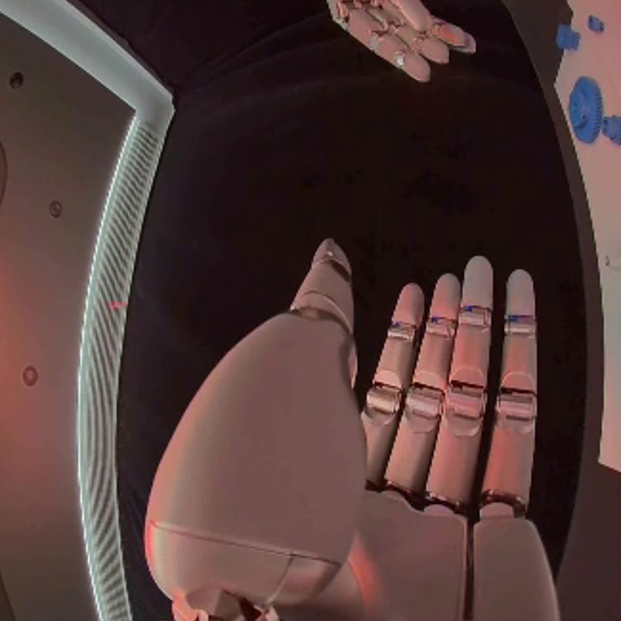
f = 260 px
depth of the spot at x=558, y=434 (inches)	14
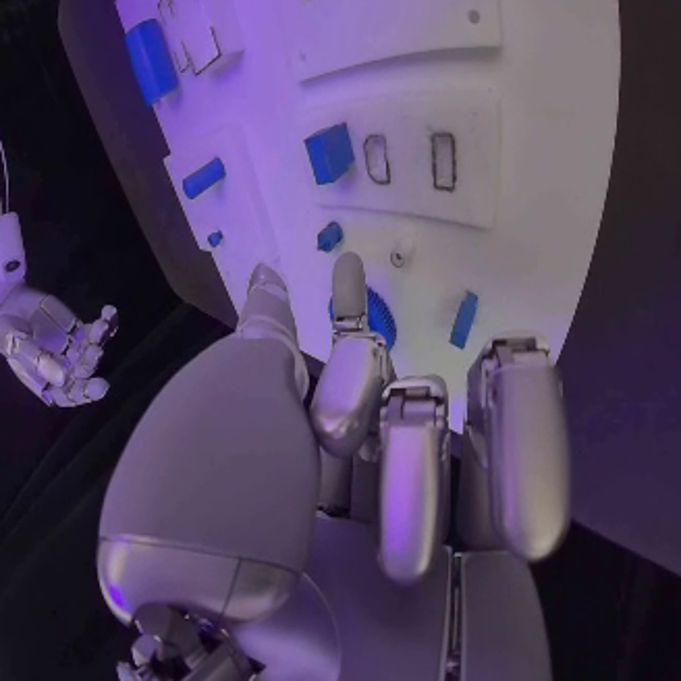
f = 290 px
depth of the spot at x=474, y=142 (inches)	5
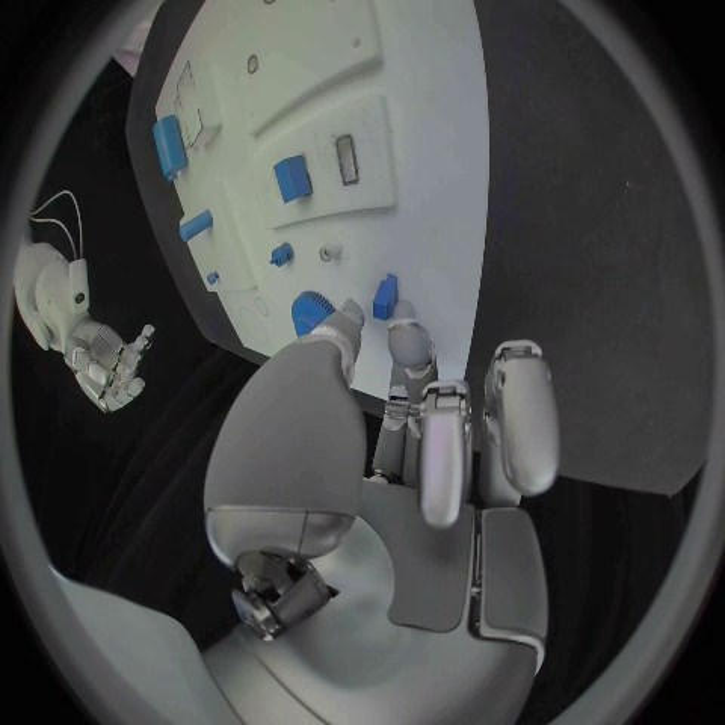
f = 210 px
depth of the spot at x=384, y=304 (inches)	5
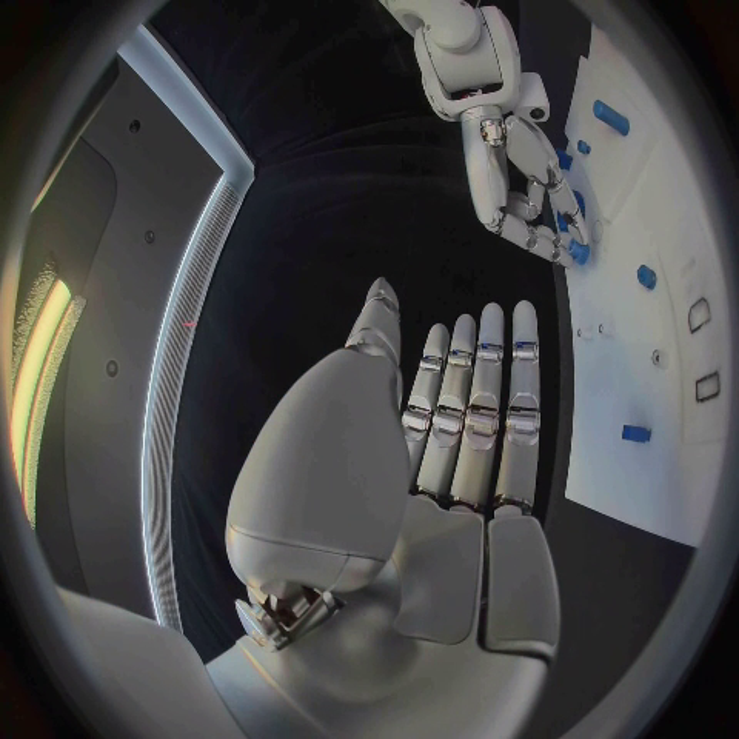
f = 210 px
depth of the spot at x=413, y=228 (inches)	27
